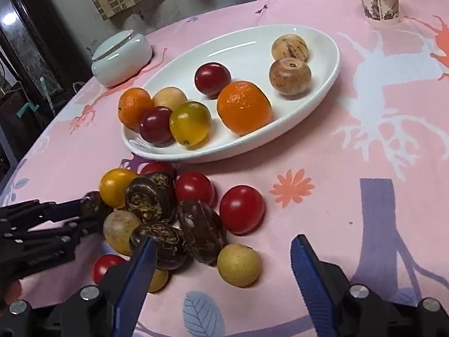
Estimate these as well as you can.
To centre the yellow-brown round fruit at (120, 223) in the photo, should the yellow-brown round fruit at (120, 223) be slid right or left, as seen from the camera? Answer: Right.
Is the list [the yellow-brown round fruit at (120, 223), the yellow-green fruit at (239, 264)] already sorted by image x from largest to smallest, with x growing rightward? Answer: No.
